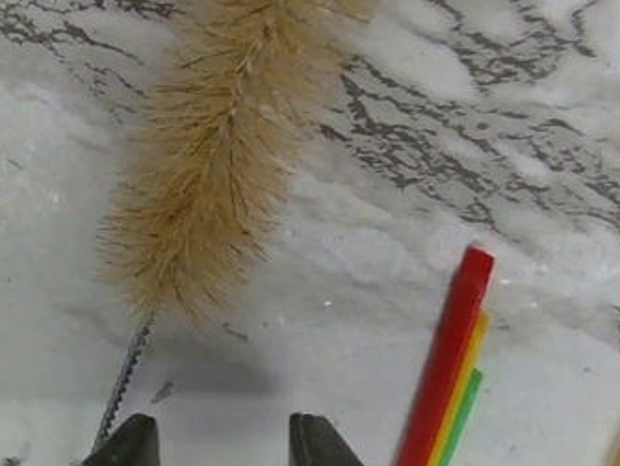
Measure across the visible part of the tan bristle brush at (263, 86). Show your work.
Actual size ≈ 2.6 cm
Opposite edges: (171, 43), (317, 112)
Size in pixels = √((317 − 171)² + (112 − 43)²) = 161 px
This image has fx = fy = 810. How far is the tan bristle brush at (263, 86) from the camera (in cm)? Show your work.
Distance from the camera = focal length × actual size / size in pixels = 810 × 2.6 / 161 = 13.1 cm
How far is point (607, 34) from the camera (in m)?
0.131
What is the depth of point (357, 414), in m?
0.165
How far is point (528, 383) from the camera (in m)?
0.164
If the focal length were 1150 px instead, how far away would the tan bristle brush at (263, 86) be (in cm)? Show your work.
Distance from the camera = focal length × actual size / size in pixels = 1150 × 2.6 / 161 = 18.6 cm
